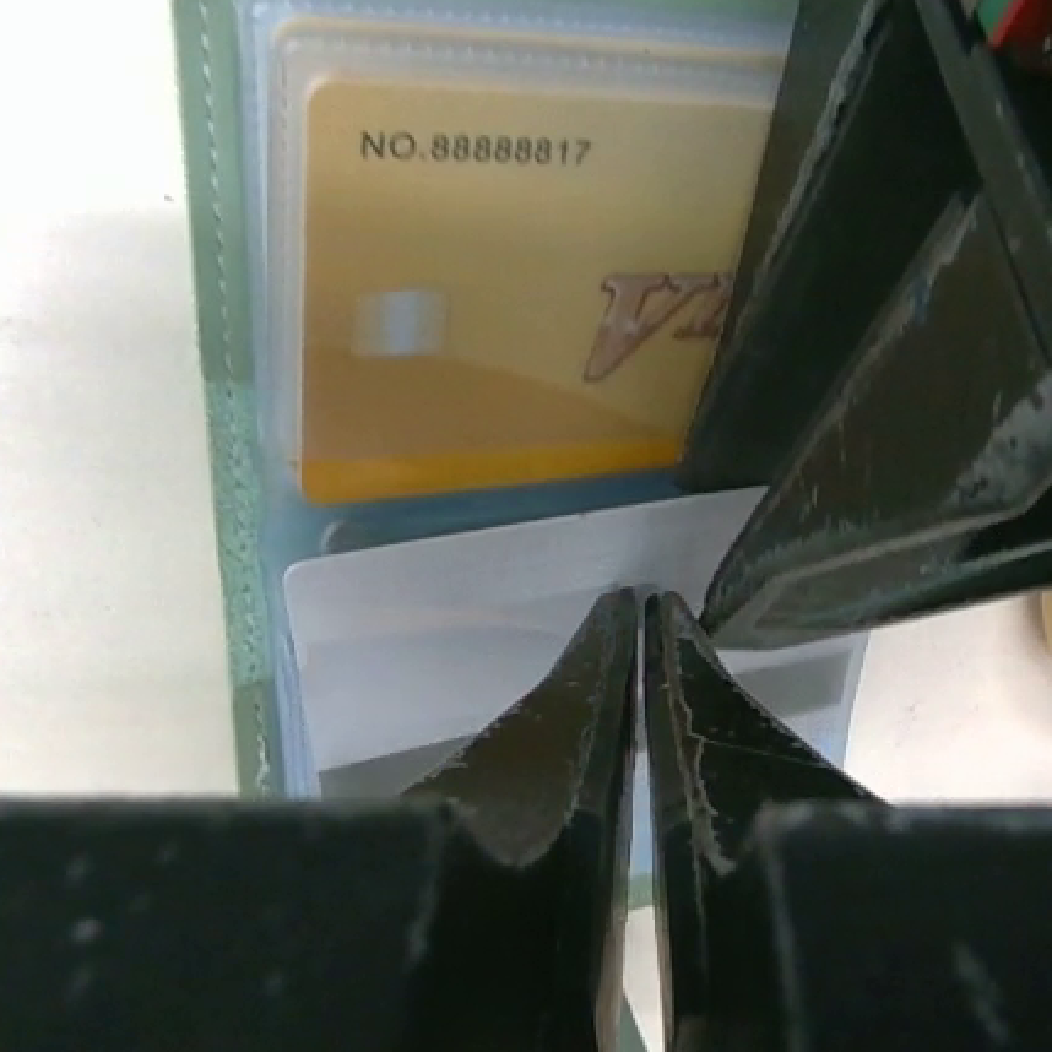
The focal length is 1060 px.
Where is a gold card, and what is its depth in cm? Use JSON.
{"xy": [528, 217], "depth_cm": 12.1}
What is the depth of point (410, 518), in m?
0.14
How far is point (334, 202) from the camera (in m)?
0.11
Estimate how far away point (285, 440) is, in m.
0.13
